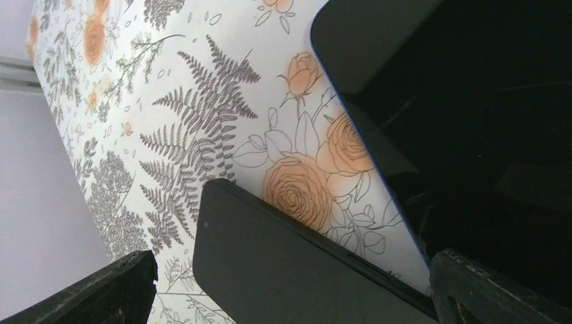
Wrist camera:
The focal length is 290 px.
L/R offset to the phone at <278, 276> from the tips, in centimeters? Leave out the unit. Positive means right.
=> -0.6
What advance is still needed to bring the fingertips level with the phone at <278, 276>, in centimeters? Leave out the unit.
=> 3.1
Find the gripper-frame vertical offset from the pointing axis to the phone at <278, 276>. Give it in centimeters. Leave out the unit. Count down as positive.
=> +3.7
